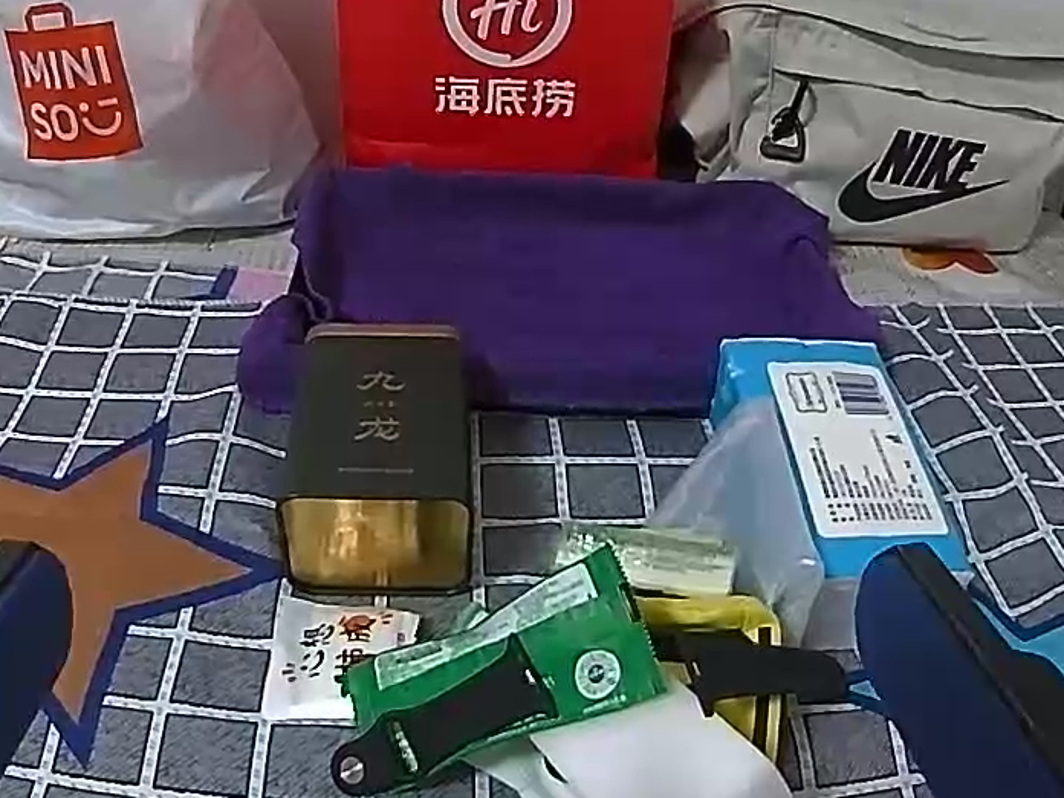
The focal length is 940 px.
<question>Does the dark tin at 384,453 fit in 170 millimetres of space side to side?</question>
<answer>Yes</answer>
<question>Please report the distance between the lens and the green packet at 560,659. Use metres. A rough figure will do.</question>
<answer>0.30 metres</answer>
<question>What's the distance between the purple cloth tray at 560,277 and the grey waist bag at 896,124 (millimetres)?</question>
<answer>274 millimetres</answer>
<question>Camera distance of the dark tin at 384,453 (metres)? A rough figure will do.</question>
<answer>0.38 metres</answer>
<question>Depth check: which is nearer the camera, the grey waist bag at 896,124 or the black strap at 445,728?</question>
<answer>The black strap</answer>
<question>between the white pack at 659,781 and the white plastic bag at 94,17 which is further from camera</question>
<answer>The white plastic bag</answer>
